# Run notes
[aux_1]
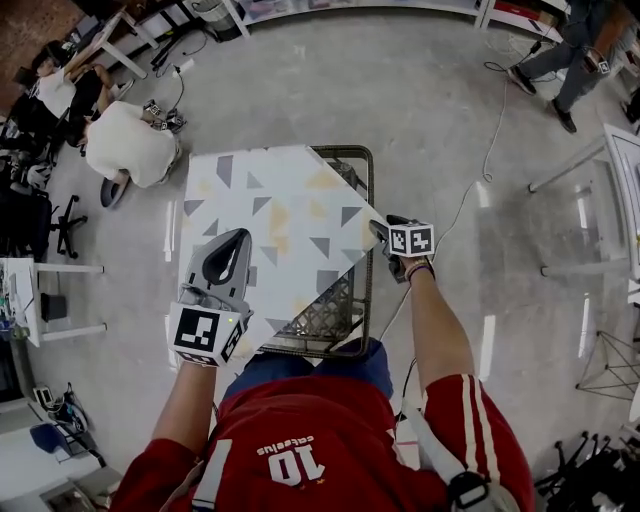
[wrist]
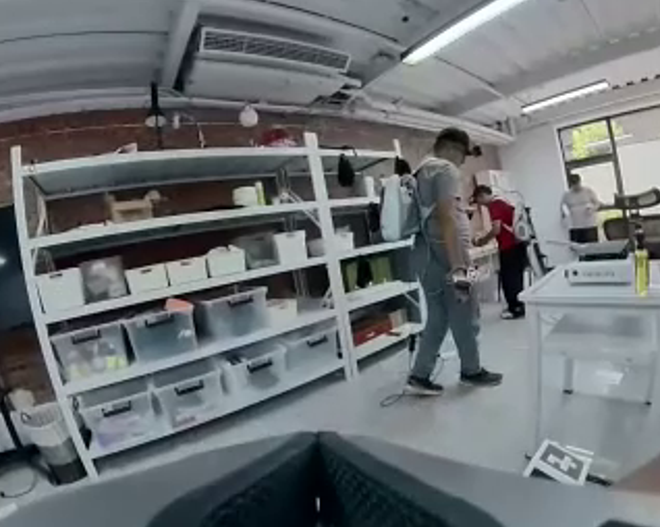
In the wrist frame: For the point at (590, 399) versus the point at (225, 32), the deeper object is the point at (225, 32).
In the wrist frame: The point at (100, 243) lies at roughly 1.89 m from the camera.
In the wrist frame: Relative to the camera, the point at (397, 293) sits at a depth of 2.77 m.
